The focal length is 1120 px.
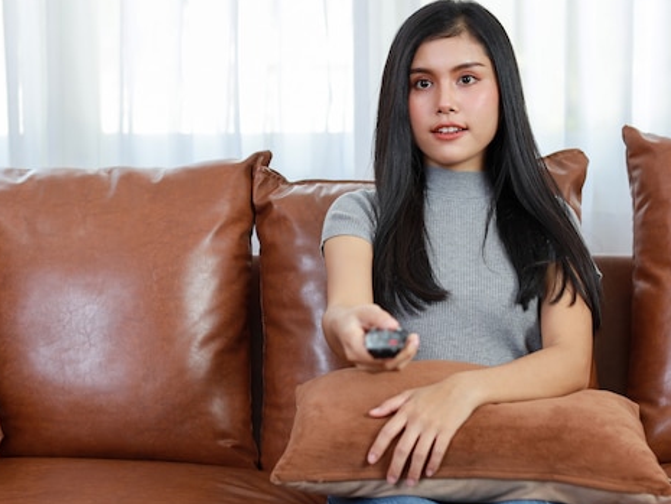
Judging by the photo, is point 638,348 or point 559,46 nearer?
point 638,348

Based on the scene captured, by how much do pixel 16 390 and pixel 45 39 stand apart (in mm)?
853

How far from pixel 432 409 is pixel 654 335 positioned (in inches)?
23.8

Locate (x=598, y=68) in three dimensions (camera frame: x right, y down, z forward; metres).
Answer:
(0.52, -0.36, 2.21)

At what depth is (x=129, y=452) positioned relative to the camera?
5.76 feet

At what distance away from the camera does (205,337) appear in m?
1.78

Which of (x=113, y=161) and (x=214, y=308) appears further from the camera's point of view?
(x=113, y=161)

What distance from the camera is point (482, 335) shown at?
5.21 ft

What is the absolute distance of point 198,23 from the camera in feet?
7.44

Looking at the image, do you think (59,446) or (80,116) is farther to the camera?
(80,116)

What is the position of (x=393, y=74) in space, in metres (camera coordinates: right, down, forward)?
(0.09, -0.26, 1.67)

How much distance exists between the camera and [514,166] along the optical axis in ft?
5.51

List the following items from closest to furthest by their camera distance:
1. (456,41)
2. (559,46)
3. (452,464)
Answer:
(452,464)
(456,41)
(559,46)

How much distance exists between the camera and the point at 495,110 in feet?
5.48

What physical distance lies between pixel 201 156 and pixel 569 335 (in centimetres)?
99

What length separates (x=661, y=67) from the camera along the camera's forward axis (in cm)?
220

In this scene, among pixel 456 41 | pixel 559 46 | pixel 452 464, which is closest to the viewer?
pixel 452 464

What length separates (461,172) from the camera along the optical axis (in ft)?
5.64

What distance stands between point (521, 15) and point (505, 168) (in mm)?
624

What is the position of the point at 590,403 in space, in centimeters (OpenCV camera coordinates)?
(30, 18, 134)

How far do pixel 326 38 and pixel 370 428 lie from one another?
1138mm

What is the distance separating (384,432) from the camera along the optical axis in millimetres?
1294

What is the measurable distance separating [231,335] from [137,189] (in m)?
0.29
